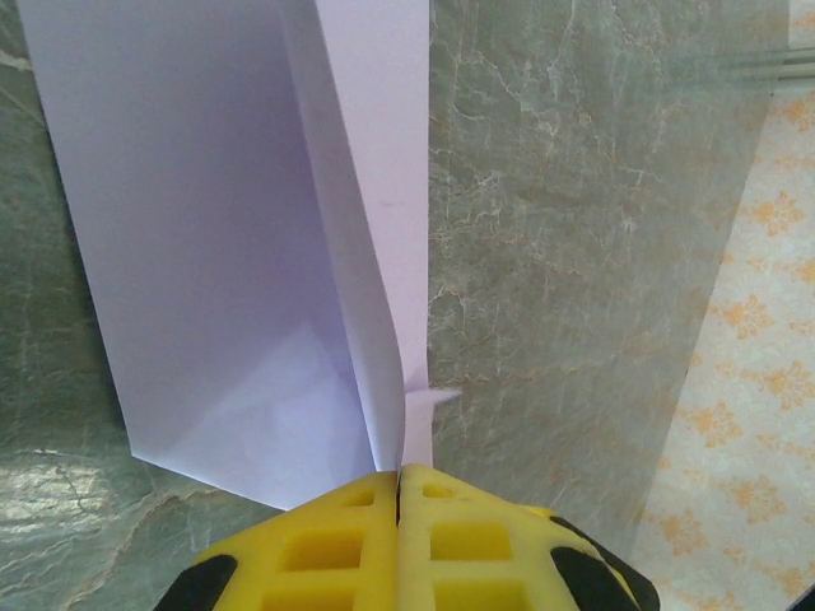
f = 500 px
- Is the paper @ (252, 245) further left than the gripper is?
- yes
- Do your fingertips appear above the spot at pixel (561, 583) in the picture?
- yes
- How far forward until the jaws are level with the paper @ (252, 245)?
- 3.8 centimeters
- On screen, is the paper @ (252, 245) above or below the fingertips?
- above
